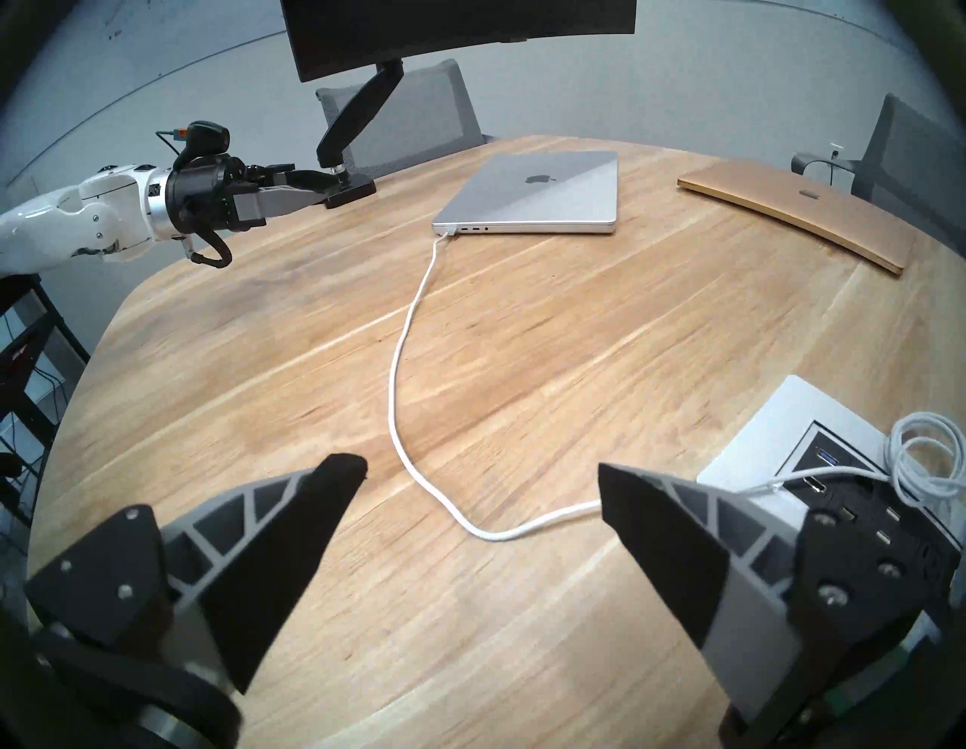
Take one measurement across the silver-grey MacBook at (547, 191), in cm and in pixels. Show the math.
True size ≈ 21.6 cm
Opposite edges: (457, 193), (617, 191)
Size in the image = √((617 - 457)² + (193 - 191)²) = 160 px
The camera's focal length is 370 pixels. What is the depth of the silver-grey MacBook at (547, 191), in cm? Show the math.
Depth = focal length · true size / size in the image = 370 · 21.6 / 160 = 50.0 cm
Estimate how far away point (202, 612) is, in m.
0.049
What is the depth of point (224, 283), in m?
0.468
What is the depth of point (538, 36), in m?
0.603
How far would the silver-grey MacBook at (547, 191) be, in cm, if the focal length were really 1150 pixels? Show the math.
Depth = focal length · true size / size in the image = 1150 · 21.6 / 160 = 155.2 cm
